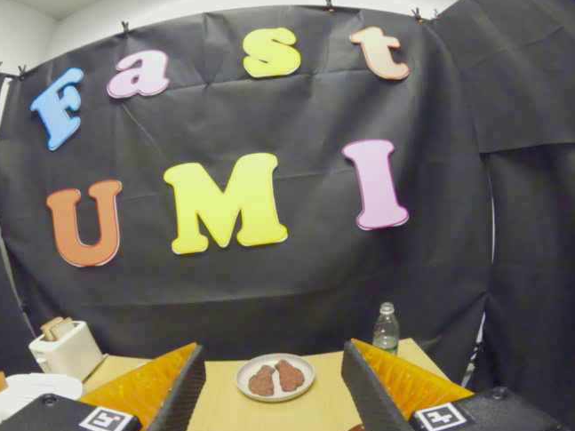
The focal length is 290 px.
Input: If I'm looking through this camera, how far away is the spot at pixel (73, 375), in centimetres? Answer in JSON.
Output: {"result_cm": 49.4}
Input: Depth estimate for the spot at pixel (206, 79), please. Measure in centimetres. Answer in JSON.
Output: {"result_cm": 83.5}
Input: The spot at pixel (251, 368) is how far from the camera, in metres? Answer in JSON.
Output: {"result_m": 0.657}
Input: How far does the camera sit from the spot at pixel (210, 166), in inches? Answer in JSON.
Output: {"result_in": 33.5}
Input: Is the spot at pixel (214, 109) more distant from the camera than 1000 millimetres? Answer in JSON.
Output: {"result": false}
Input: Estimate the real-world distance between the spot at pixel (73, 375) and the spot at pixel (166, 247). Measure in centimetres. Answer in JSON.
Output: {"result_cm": 55.7}
